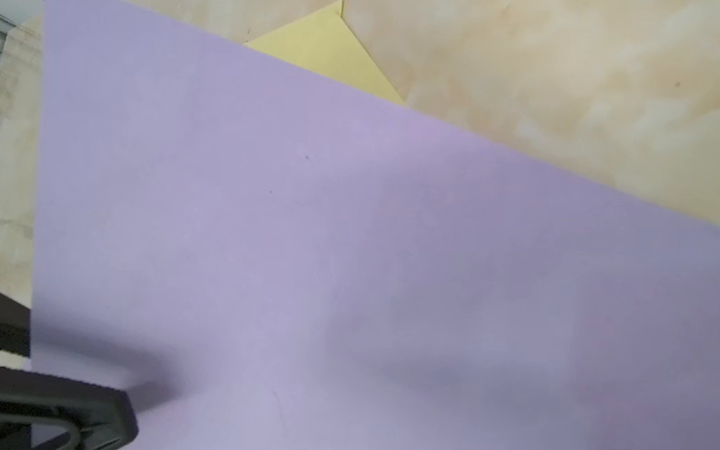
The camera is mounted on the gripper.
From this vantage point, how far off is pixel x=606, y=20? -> 4.9 inches.
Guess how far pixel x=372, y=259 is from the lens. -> 5.6 inches.
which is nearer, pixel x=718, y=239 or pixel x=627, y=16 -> Pixel x=718, y=239.
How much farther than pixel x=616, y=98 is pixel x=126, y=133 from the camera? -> 1.7 inches.
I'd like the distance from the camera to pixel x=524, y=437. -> 4.0 inches.
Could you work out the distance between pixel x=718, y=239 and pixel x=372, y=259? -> 3.5 inches.
